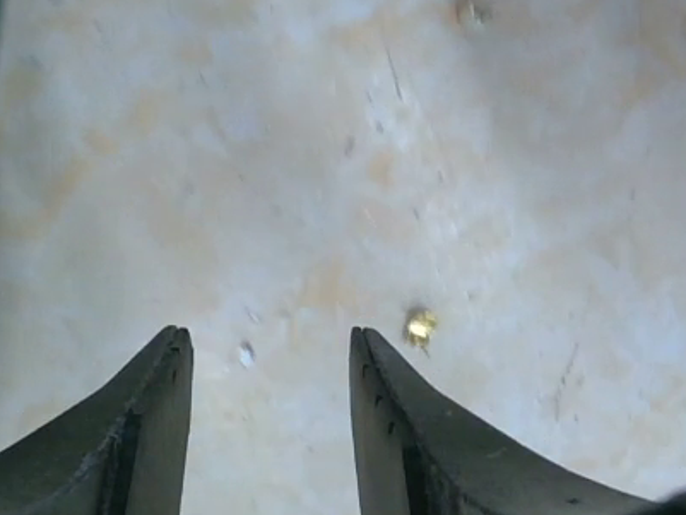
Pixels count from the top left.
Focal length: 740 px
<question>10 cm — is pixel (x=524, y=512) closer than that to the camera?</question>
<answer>Yes.</answer>
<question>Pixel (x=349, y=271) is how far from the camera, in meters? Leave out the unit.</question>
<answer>0.280</answer>
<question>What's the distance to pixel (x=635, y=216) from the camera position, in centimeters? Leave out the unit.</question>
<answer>30.8</answer>
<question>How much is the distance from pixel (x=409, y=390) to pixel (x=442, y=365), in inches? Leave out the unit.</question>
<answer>7.6</answer>
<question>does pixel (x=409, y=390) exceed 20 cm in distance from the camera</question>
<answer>No.</answer>
